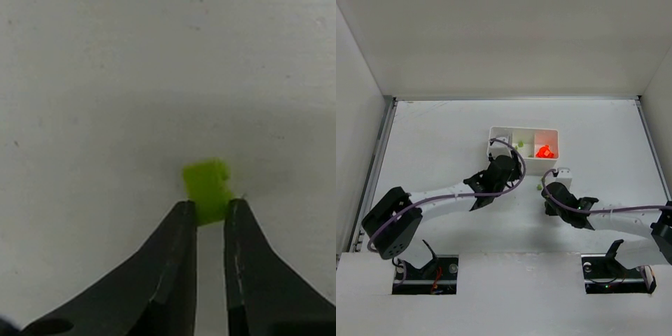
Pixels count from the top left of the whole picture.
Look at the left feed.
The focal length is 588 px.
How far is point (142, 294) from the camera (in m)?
0.087
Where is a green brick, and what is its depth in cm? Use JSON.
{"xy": [206, 178], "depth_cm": 15.6}
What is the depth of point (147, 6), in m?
0.155
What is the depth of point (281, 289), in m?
0.088
